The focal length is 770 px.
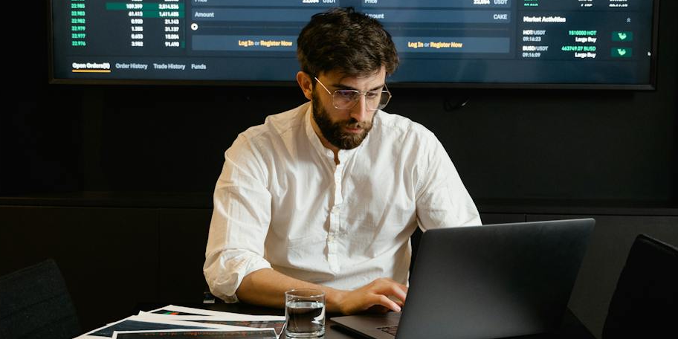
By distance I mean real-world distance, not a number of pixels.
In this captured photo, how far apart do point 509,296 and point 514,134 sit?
178 cm

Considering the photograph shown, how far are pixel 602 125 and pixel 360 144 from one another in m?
1.43

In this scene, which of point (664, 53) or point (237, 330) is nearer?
point (237, 330)

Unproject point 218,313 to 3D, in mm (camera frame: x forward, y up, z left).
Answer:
(1514, -282, 237)

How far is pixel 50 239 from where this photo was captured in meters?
2.79

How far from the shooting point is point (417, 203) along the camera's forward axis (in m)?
2.05

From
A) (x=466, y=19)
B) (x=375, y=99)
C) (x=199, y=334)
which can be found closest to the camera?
(x=199, y=334)

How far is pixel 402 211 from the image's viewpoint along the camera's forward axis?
2034 mm

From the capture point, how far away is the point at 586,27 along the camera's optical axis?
2.86 meters

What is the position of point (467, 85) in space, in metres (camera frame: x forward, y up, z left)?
(2.89, 0.32, -0.48)

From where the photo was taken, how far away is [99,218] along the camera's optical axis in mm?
2787

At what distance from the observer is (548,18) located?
9.39 feet

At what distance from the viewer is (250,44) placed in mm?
2899

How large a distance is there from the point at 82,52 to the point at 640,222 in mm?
2136

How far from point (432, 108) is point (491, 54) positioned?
319 mm

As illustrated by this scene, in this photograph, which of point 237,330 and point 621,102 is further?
point 621,102

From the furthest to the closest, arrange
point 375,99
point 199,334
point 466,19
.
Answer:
point 466,19, point 375,99, point 199,334

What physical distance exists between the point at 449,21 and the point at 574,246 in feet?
5.41

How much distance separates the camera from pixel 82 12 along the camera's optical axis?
2903 millimetres

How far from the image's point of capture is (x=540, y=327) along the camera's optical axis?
141 centimetres

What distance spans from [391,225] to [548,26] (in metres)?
1.25

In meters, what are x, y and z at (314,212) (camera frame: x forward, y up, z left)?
(2.01, -0.11, 0.06)
